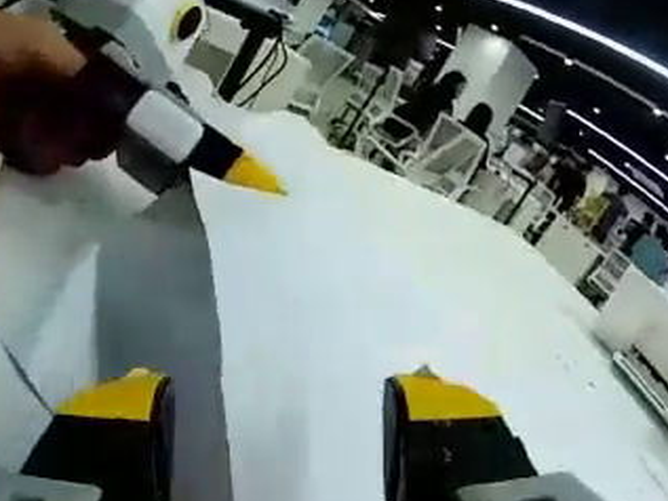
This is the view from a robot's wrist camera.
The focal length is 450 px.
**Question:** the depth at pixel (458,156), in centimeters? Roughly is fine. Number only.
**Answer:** 216

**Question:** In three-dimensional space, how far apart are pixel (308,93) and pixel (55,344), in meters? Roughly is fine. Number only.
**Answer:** 2.92

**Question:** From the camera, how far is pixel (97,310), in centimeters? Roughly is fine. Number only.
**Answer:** 18

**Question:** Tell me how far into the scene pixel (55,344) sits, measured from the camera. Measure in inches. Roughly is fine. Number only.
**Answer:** 6

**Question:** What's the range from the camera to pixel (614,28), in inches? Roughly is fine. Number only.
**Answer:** 133

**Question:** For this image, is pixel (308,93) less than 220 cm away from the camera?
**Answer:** no

